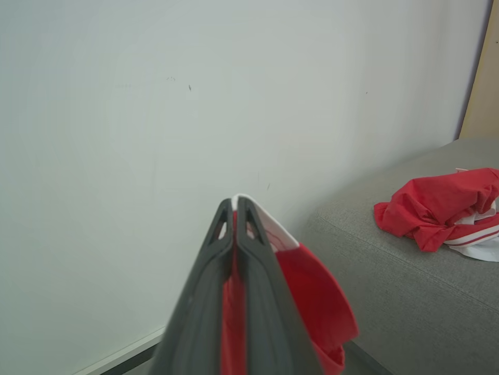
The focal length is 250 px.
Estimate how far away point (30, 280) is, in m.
0.404
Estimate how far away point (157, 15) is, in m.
0.378
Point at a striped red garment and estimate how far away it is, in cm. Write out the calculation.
Location: (440, 208)
Edges: (434, 176), (446, 241)
Span in pixels = √((446 - 434)² + (241 - 176)²) = 66 px
Actual span ≈ 10.9 cm
Distance = focal length · actual span / span in pixels = 250 · 10.9 / 66 = 41.3 cm
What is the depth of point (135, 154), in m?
0.434
